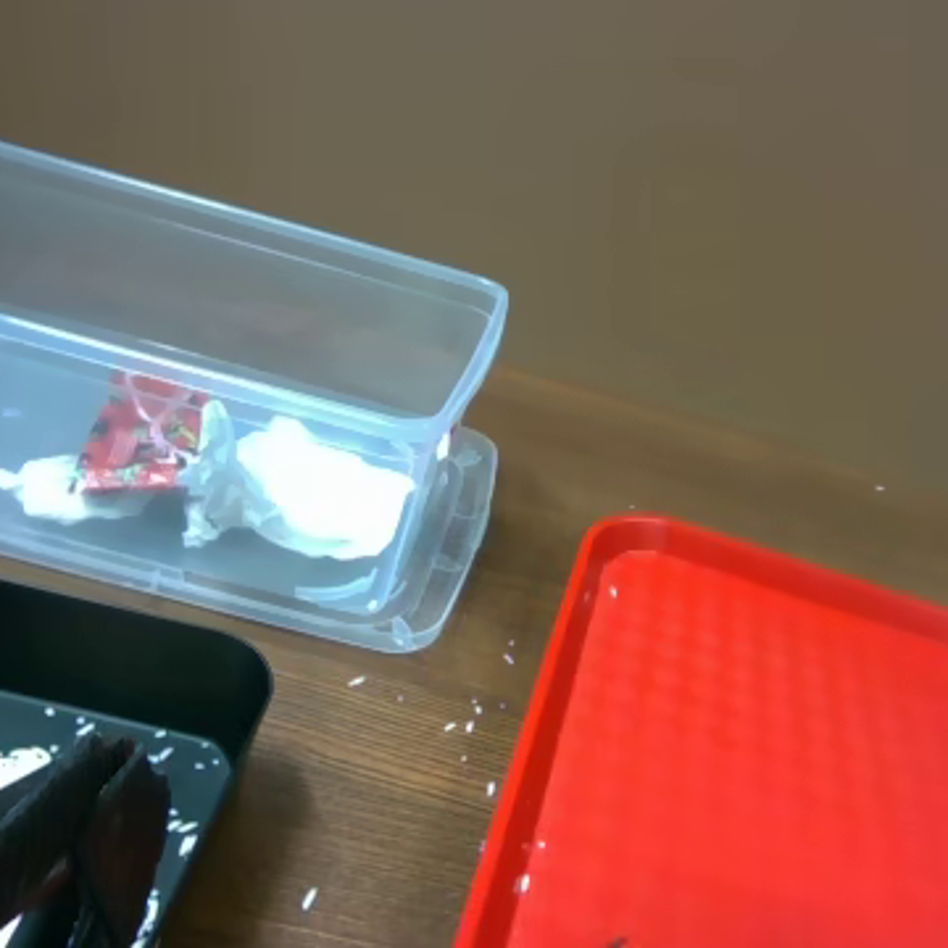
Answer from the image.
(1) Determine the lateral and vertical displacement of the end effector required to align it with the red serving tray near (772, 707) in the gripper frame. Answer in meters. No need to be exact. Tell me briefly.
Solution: Move 0.09 m right and 0.18 m down.
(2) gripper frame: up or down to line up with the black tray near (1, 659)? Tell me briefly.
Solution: It's down in the gripper's frame.
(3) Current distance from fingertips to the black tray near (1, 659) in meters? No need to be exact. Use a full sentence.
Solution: The straight-line distance between the gripper tips and the black tray near (1, 659) is 0.26 m.
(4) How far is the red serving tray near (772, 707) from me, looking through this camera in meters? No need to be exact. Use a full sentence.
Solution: The depth of the red serving tray near (772, 707) is 0.38 m.
